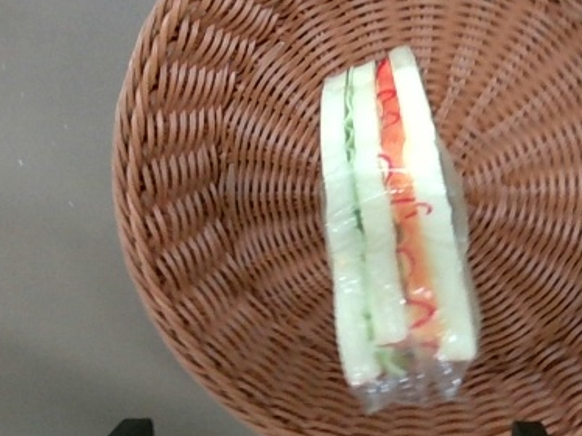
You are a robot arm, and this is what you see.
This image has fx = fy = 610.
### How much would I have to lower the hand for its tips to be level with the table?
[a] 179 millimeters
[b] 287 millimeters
[a]

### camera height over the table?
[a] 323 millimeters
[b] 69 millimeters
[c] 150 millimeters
[a]

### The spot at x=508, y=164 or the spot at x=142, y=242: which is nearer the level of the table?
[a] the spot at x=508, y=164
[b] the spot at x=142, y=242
[a]

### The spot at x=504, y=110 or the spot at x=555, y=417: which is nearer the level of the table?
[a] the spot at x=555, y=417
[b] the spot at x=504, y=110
[b]

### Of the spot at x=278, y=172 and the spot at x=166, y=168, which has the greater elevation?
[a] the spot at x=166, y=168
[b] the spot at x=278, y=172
[a]

